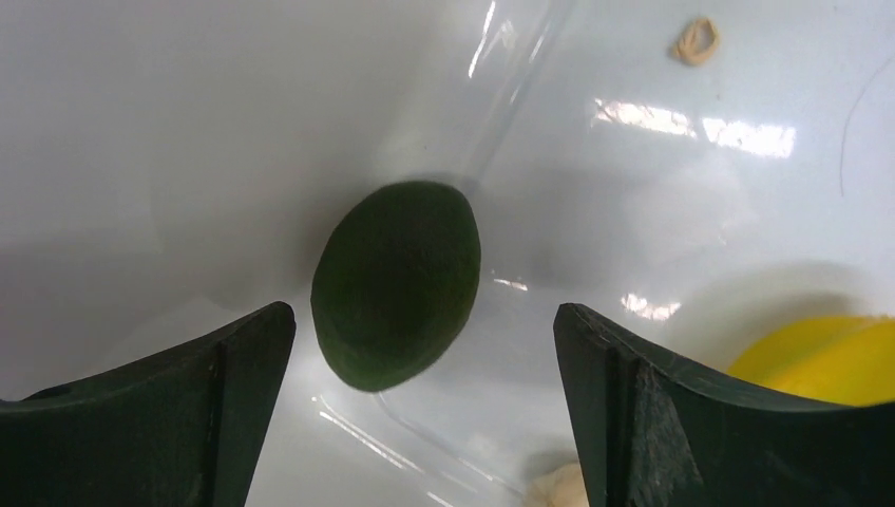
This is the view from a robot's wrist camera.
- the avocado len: 3.2 inches
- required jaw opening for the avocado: 2.3 inches
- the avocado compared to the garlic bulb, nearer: The avocado
